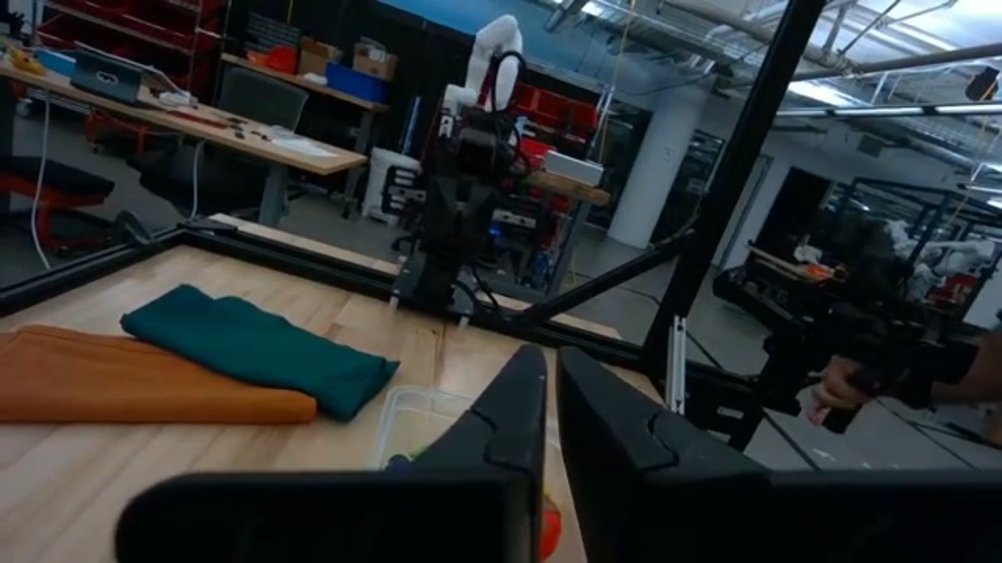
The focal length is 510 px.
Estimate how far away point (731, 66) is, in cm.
506.6
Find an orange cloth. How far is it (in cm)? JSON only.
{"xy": [79, 377], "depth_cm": 39.2}
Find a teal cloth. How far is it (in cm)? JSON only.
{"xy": [221, 333], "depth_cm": 50.4}
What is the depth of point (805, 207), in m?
5.063
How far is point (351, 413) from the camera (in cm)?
45.9
